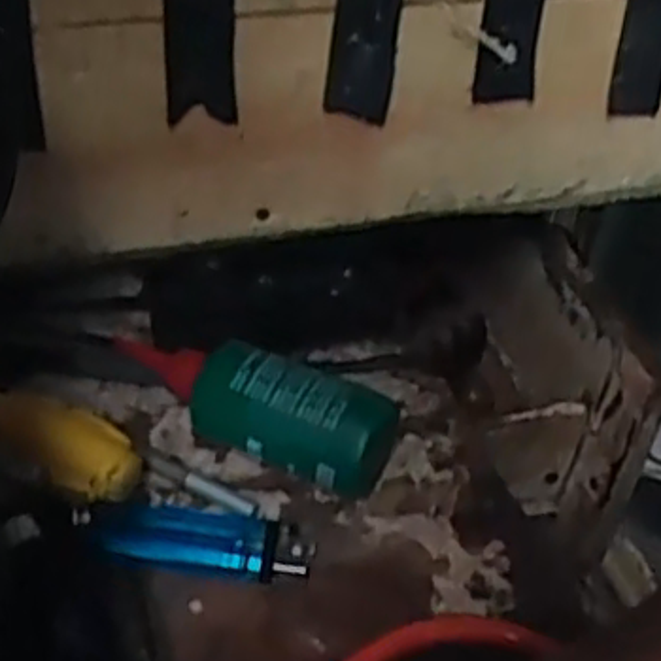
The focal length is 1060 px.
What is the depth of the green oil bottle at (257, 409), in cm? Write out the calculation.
Edges: (116, 343), (391, 453)
Real size ≈ 11.6 cm
Size in pixels = √((391 − 116)² + (453 − 343)²) = 296 px
Distance from the camera = focal length × real size ÷ size in pixels = 1060 × 11.6 ÷ 296 = 41.5 cm
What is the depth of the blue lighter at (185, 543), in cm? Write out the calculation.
Edges: (89, 526), (308, 552)
Real size ≈ 8.1 cm
Size in pixels = √((308 − 89)² + (552 − 526)²) = 221 px
Distance from the camera = focal length × real size ÷ size in pixels = 1060 × 8.1 ÷ 221 = 38.9 cm
